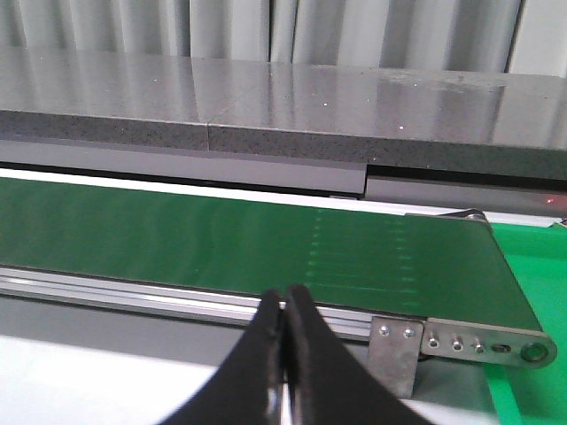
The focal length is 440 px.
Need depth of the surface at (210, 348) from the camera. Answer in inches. 14.2 inches.
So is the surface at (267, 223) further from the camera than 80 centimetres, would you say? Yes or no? No.
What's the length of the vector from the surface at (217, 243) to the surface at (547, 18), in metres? 1.070 metres.
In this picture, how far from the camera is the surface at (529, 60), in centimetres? 109.0 centimetres.
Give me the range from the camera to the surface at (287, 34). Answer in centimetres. 118.2 centimetres.
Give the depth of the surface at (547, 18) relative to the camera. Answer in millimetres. 1042 millimetres.
